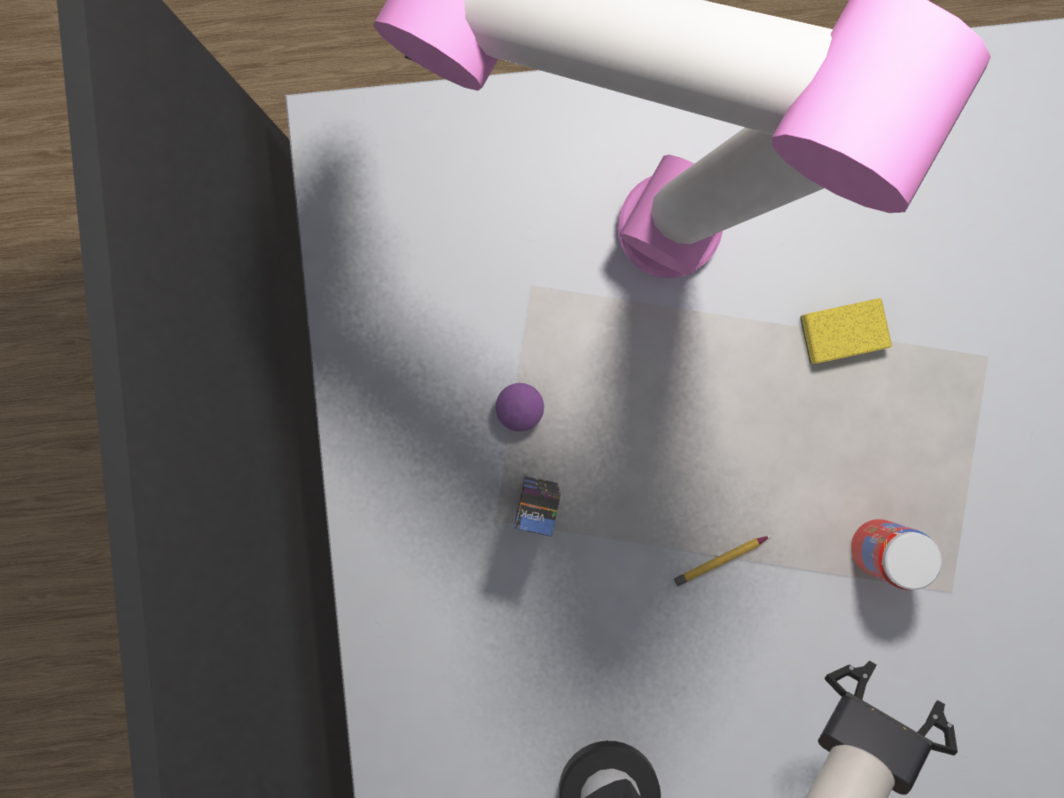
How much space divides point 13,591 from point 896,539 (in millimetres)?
1494

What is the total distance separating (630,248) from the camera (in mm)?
1530

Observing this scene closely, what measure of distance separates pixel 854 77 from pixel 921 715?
1.015 metres

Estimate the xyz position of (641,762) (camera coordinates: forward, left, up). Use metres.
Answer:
(1.528, -0.127, -0.419)

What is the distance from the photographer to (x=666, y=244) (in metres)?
1.420

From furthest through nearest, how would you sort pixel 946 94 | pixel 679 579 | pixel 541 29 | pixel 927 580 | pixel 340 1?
1. pixel 340 1
2. pixel 679 579
3. pixel 927 580
4. pixel 541 29
5. pixel 946 94

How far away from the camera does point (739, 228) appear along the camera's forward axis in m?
1.565

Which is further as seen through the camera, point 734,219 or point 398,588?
point 398,588

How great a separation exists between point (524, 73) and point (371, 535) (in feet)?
1.893

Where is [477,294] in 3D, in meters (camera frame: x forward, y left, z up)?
(1.565, 0.065, 0.123)

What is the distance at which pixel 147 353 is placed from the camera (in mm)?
1059

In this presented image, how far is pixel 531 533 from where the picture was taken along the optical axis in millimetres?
1564

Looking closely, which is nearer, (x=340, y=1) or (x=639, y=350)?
(x=639, y=350)

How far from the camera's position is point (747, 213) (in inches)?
43.67

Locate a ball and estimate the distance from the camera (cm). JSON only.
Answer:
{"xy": [520, 407], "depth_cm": 150.5}

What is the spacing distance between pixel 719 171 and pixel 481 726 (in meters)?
0.776

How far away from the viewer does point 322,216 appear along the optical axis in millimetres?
1565

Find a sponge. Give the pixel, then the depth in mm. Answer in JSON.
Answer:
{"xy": [846, 331], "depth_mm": 1528}

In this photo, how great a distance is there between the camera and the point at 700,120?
1566 millimetres
